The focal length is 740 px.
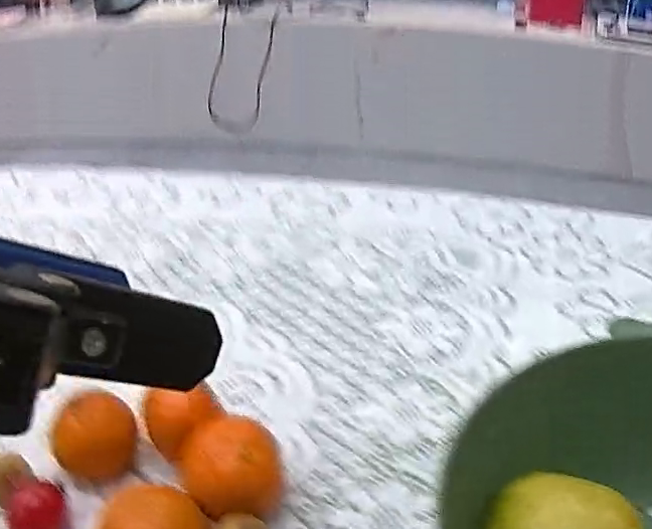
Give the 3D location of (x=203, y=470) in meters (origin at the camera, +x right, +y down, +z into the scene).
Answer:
(-0.053, 0.084, 0.307)

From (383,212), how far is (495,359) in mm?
191

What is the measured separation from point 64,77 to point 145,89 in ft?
0.794

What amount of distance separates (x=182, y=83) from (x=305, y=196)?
1256mm

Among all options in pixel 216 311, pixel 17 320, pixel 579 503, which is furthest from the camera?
pixel 216 311

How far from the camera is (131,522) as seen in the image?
0.284 m

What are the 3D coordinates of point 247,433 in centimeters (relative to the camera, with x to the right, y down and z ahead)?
(-3.5, 7.0, 31.6)

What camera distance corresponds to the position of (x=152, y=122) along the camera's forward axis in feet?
5.974

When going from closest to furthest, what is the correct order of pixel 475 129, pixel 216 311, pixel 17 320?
pixel 17 320 < pixel 216 311 < pixel 475 129

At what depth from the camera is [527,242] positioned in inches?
20.64

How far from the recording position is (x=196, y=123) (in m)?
1.794

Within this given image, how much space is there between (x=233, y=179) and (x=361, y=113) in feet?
3.561

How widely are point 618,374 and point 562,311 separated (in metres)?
0.164

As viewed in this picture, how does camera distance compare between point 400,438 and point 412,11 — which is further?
point 412,11

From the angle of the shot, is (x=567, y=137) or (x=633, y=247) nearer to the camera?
(x=633, y=247)

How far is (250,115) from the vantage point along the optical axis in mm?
1749

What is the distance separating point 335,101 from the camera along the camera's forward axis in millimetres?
1678

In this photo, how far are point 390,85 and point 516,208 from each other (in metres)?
1.109

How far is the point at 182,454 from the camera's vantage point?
34.2 centimetres

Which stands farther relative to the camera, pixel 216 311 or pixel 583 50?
pixel 583 50

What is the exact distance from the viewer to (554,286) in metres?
0.477

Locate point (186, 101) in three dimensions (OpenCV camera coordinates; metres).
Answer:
(-0.344, -0.393, 1.772)

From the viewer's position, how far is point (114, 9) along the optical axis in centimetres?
181.8
